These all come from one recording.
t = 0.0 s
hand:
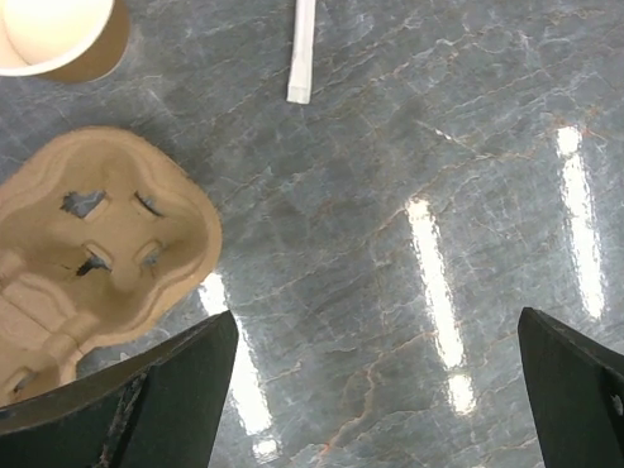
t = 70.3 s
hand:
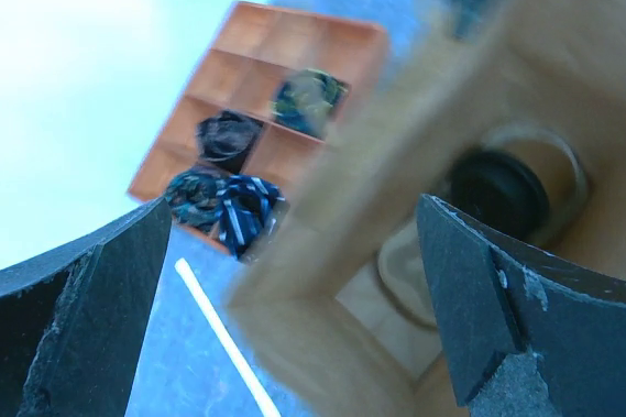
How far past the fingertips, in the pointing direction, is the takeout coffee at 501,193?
About 123 mm.

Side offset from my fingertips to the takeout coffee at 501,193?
Right by 173 mm.

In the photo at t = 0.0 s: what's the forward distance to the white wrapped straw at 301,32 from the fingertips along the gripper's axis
About 228 mm.

